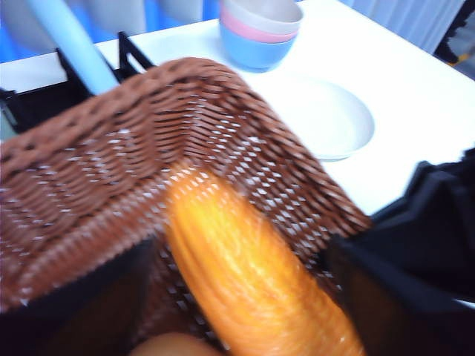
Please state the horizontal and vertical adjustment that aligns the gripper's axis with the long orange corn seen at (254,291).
right 7 millimetres / down 64 millimetres
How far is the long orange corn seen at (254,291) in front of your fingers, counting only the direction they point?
53 millimetres
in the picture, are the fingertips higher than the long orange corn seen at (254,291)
yes
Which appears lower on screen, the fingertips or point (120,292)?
point (120,292)
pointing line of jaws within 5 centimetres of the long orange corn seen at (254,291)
no
